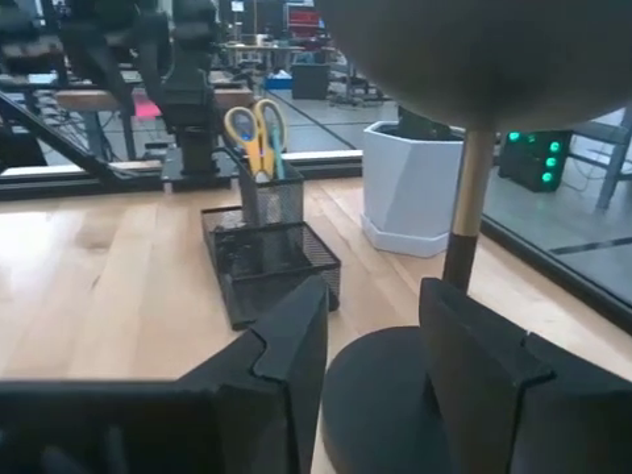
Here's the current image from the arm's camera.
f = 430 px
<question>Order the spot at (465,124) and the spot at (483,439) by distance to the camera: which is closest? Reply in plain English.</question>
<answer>The spot at (483,439) is nearer.</answer>
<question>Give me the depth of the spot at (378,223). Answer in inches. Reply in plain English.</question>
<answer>Roughly 21.2 inches from the viewpoint.</answer>
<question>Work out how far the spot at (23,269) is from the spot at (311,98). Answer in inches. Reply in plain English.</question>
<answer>Around 170.2 inches.</answer>
